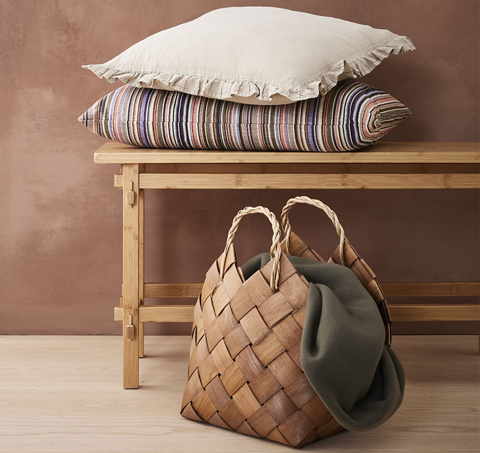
longest dimension the linen pillow at 244,121 Answer: about 0.62 metres
longest dimension the cream cushion at 253,56 Answer: about 0.61 metres
What is the Euclidean distance between the cream cushion at 253,56 and the green wool blanket at 345,345? Answer: about 0.56 metres
